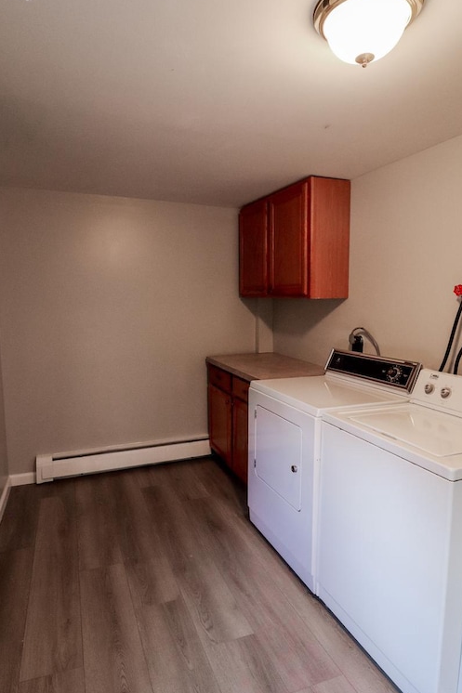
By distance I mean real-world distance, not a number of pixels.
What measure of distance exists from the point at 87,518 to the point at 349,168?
2.81 meters

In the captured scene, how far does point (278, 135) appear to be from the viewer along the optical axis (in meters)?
1.86

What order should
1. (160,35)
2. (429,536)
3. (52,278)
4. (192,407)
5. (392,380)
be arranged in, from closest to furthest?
(160,35) < (429,536) < (392,380) < (52,278) < (192,407)

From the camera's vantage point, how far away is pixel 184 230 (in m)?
3.26

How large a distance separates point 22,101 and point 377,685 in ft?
8.75

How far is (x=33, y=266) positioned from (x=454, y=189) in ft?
9.08

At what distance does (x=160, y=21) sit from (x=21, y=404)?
2.72 meters

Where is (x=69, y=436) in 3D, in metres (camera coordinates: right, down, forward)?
(-1.31, 0.72, 3.09)

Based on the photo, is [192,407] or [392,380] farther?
[192,407]

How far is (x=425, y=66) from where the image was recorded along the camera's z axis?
131 cm

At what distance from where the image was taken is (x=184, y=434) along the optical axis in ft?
11.5

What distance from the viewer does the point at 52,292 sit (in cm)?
291

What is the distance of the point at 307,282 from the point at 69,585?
2199 millimetres

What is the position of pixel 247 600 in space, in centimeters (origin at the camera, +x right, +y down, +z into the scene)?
(8, 121, 192)

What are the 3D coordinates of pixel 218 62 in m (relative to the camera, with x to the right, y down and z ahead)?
(-0.04, -0.97, 1.27)

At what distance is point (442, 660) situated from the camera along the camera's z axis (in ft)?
4.38

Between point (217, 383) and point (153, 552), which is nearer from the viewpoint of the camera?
point (153, 552)

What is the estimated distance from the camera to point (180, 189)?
282cm

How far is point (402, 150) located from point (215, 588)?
8.20 ft

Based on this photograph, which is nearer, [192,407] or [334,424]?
[334,424]

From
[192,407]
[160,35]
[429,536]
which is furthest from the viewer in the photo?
[192,407]

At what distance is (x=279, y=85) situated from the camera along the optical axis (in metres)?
1.42

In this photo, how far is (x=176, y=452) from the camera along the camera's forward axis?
3399mm
